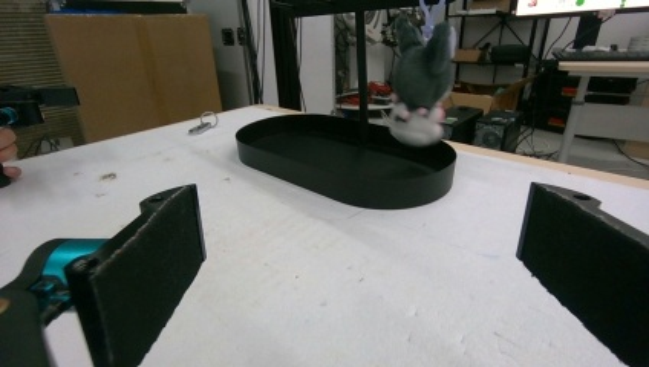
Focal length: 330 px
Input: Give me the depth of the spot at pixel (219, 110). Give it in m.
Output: about 2.100 m
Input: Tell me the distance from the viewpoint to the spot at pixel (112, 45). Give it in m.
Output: about 1.666 m
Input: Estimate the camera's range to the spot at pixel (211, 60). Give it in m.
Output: about 1.978 m
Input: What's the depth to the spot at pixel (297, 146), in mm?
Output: about 478 mm
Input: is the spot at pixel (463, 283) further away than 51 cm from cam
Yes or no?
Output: no
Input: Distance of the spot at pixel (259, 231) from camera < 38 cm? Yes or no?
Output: yes
